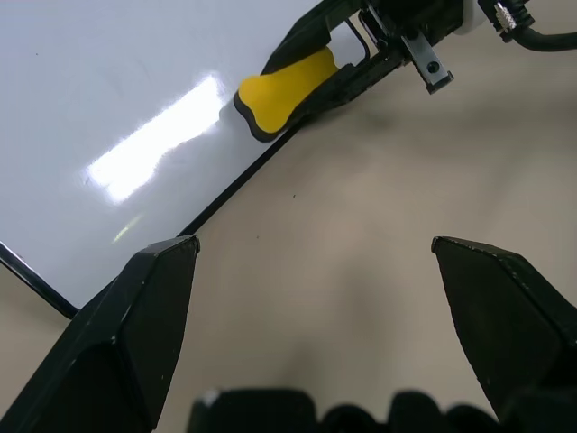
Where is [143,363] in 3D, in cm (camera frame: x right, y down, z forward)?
(-2.6, 2.7, 6.4)

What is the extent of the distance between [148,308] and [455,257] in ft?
0.24

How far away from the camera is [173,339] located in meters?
0.08

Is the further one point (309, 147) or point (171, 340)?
point (309, 147)

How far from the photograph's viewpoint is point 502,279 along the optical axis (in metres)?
0.07

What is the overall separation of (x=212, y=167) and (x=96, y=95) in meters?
0.07

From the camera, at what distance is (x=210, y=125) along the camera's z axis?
0.21 meters

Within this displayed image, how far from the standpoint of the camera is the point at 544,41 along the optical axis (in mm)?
158

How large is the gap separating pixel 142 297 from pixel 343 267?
0.418ft

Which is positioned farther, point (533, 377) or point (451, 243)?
point (451, 243)

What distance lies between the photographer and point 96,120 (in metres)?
0.18

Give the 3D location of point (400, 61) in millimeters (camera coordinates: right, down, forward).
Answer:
(65, -90, 203)

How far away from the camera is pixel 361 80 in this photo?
205mm

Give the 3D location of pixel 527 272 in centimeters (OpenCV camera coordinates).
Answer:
(4.8, 1.1, 7.1)

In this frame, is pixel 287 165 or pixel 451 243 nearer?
pixel 451 243

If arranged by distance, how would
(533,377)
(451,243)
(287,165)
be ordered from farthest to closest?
(287,165) > (451,243) > (533,377)

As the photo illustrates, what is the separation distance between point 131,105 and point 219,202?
70 mm

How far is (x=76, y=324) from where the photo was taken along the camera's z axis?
0.06 meters

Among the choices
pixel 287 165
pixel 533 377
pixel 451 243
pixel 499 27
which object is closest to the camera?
pixel 533 377

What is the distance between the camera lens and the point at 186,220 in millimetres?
199

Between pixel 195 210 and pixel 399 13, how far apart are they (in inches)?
5.97

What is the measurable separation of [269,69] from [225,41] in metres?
0.04

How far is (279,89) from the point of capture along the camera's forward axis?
0.682ft
